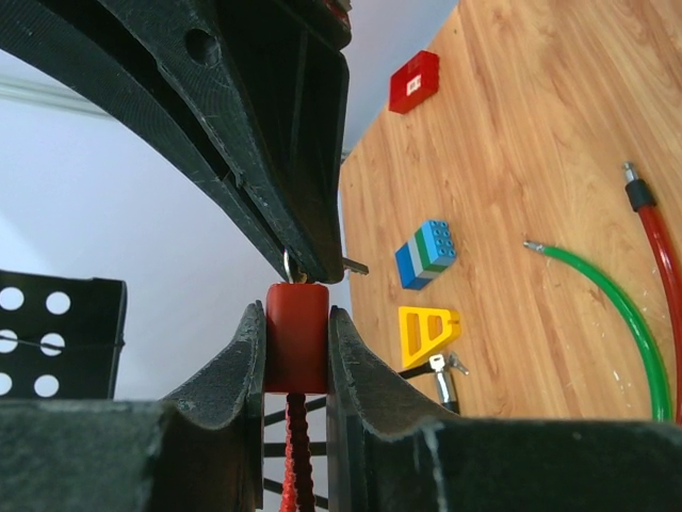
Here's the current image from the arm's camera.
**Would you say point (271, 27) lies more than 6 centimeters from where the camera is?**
yes

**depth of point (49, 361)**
about 44.3 centimeters

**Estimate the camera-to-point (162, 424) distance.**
about 3.3 centimeters

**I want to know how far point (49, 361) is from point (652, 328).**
about 56.4 centimeters

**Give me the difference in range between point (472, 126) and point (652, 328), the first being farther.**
about 24.7 centimeters

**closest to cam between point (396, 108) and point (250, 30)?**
point (250, 30)

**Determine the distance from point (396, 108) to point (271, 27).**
about 71.5 centimeters

